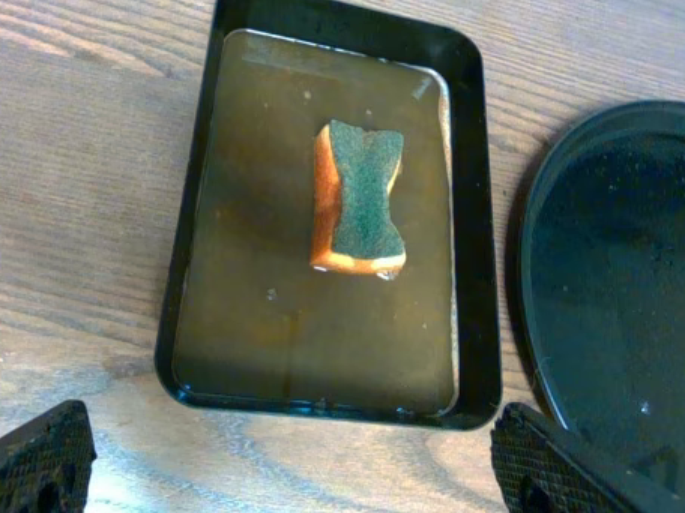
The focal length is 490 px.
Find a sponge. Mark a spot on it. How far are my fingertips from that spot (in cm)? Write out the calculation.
Where the fingertips would meet: at (289, 428), depth ~ 9.5 cm
Sponge: at (358, 242), depth ~ 28.2 cm
Forward = object depth - fingertip depth = 28.2 - 9.5 = 18.7 cm
Right of the fingertips ~ 3.8 cm
Down from the fingertips ~ -4.2 cm
Total distance = sqrt(forward**2 + right**2 + down**2) = sqrt(18.7**2 + 3.8**2 + (-4.2)**2) = 19.5 cm
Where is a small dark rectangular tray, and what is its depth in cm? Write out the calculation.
Position in the image: (271, 9)
Edges: (184, 191), (491, 219)
Apparent span = sqrt((491 - 184)**2 + (219 - 191)**2) = 308 px
Physical span ~ 18.9 cm
Depth = focal length * physical span / apparent span = 490 * 18.9 / 308 = 30.1 cm
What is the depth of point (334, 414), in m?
0.266
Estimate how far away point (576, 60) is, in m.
0.415
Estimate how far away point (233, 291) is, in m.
0.287
